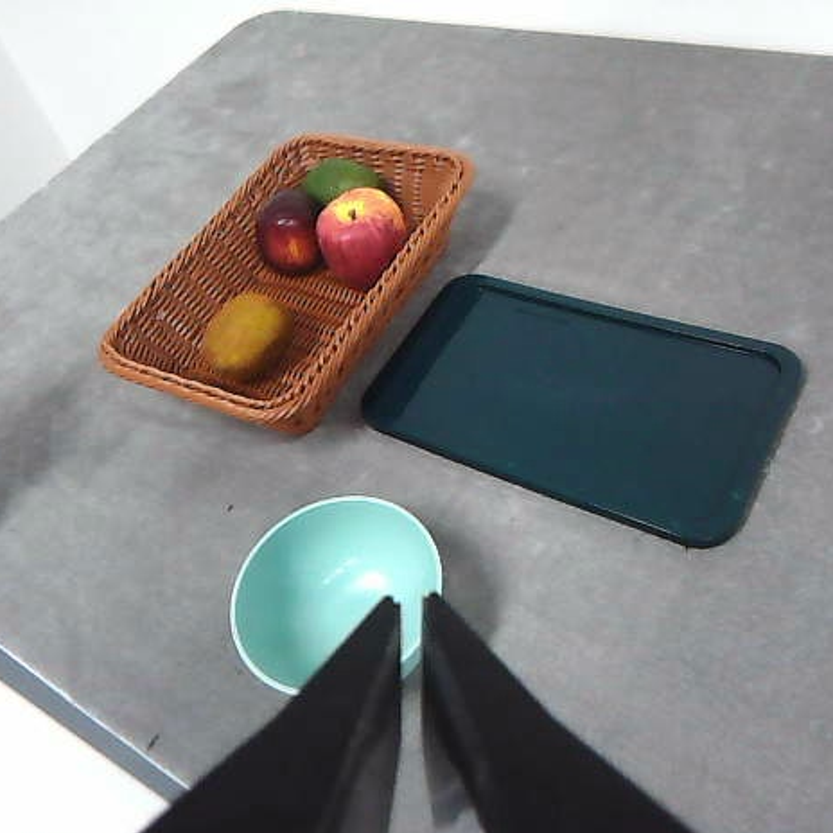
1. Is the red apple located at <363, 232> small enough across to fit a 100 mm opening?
Yep.
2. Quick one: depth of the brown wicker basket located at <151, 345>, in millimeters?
633 mm.
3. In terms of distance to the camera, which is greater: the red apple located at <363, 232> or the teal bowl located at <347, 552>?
The red apple.
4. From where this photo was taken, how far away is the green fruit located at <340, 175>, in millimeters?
665 mm.
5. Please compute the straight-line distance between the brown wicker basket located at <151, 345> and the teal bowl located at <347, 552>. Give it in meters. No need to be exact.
0.26 m.
